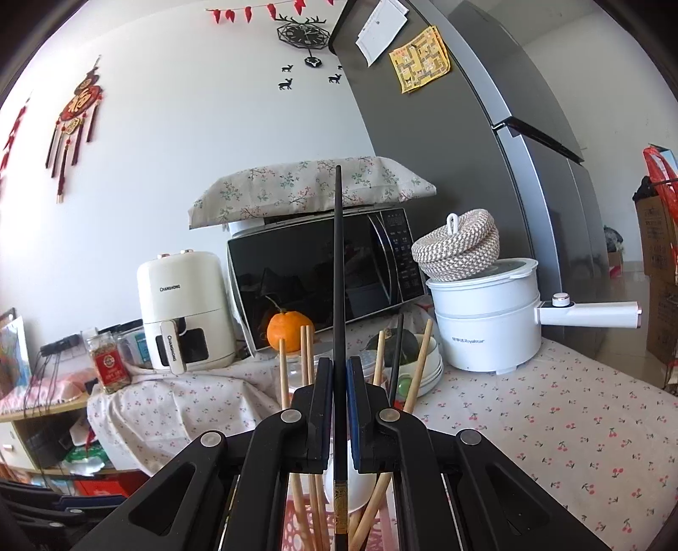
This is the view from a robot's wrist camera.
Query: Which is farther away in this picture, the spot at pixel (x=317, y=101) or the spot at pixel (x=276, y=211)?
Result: spot at pixel (x=317, y=101)
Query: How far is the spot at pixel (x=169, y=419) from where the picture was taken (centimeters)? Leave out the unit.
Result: 44.0
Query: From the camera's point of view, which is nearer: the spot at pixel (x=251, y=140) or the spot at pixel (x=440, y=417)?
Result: spot at pixel (x=440, y=417)
